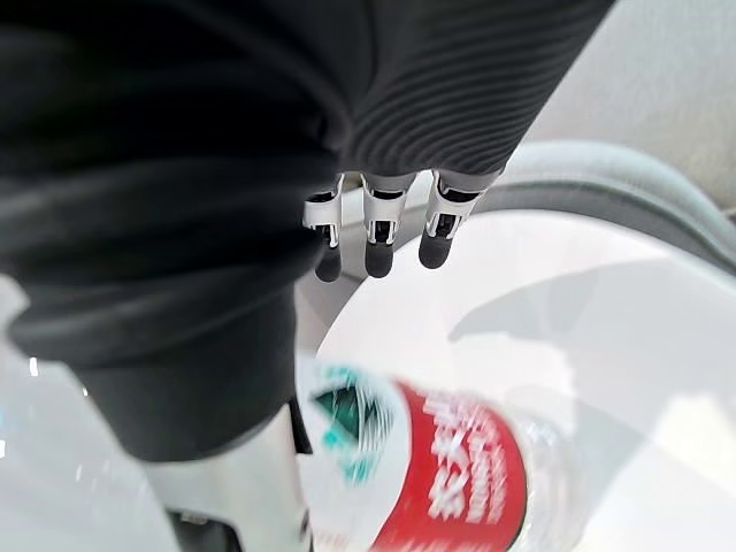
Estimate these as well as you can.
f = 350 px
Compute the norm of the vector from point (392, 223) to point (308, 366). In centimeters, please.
About 7.0 cm, straight-line.

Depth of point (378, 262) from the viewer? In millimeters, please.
It's roughly 167 mm from the lens.

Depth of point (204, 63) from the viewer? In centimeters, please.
Approximately 3.9 cm.

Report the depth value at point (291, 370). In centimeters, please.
It's 6.8 cm away.

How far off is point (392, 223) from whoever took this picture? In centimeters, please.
About 14.9 cm from the camera.

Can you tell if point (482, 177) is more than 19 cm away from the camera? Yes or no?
No.

